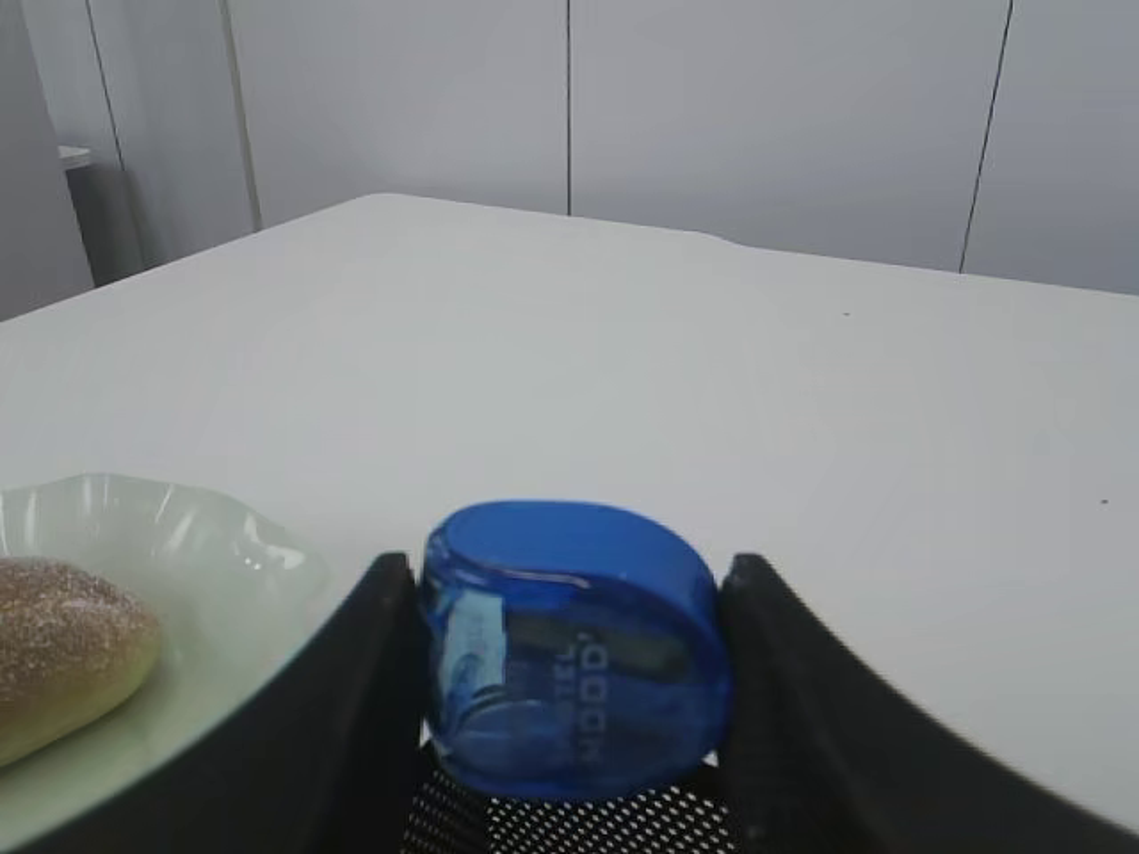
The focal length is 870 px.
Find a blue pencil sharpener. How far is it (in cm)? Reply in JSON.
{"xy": [573, 650], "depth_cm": 10.3}
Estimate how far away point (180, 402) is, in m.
0.540
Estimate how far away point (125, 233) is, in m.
1.418
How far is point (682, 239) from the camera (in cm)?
83.2
